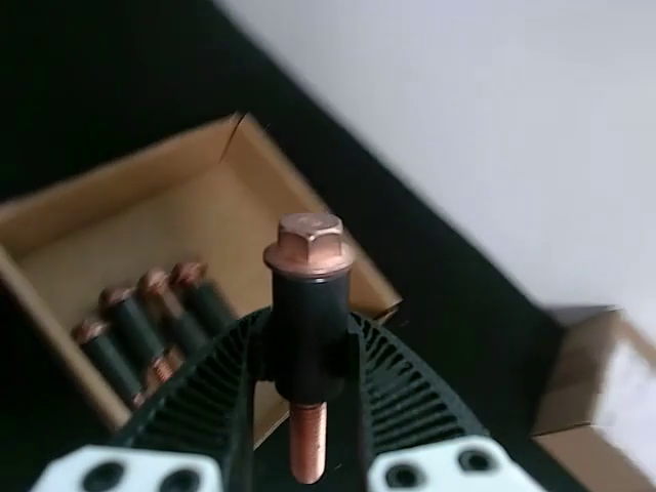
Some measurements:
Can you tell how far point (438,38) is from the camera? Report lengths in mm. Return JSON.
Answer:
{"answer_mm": 337}
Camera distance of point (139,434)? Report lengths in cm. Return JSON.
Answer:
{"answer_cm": 8.3}
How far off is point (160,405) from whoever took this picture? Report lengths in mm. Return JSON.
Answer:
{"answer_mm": 90}
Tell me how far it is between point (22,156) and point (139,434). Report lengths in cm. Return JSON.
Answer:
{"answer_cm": 25.5}
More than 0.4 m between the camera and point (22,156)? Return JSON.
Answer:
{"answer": false}
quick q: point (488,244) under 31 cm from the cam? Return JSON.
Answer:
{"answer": false}
